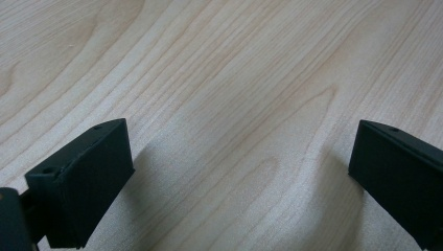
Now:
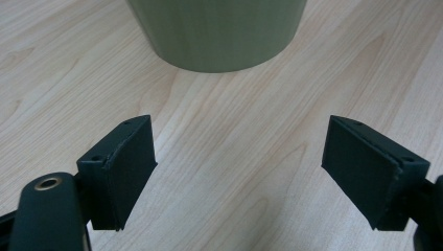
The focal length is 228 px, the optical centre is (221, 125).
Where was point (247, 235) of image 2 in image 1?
[243, 211]
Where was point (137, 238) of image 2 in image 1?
hidden
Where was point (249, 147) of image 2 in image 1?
[252, 86]
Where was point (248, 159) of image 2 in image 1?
[250, 102]
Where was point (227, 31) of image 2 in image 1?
out of view
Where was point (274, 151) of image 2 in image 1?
[289, 93]
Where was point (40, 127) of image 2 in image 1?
out of view
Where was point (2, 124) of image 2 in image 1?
out of view
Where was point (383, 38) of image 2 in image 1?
out of view
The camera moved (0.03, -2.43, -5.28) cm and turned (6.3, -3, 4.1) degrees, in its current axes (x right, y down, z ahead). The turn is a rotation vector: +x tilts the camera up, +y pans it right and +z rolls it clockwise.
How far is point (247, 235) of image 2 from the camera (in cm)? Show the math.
Same point in image 1: (243, 211)
Lens distortion: small
Corrected for the turn = (243, 211) rotated by (-6.3, 3, -4.1) degrees = (264, 239)
Shift in x = 264 - 247 = 17 px
Pixels from centre = 264 - 221 = 43 px
Depth = (focal length * move right - pixels from centre * move ahead) / shift = (228 * 0.03 - 43 * (-5.28)) / 17 = (6.84 - (-227.04)) / 17 = 233.88 / 17 = 13.8 cm
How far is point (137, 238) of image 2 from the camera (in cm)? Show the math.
Same point in image 1: hidden, so can't triangulate
Depth ~ 14.0 cm
